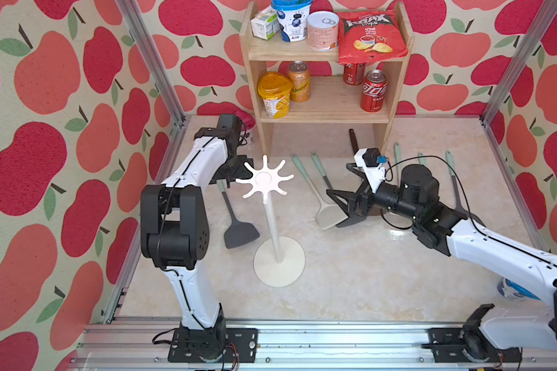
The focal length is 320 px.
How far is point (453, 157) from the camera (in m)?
1.112
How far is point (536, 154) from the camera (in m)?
0.992
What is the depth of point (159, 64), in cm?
107.9
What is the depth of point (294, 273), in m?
0.862
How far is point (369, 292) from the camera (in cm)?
83.6
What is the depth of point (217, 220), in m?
0.958
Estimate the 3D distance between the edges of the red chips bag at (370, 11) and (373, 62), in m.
0.157
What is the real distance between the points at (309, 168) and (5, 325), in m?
0.779
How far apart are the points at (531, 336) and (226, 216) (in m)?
0.772
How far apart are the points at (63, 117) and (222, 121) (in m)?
0.331
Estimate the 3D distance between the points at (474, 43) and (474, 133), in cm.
32.6
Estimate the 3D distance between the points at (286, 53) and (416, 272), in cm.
66.5
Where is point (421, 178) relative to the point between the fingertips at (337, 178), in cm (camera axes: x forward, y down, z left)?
-15.3, -1.6, -14.9
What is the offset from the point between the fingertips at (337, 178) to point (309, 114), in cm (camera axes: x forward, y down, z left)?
18.5, -17.0, 6.9
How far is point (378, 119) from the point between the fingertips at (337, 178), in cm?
26.5
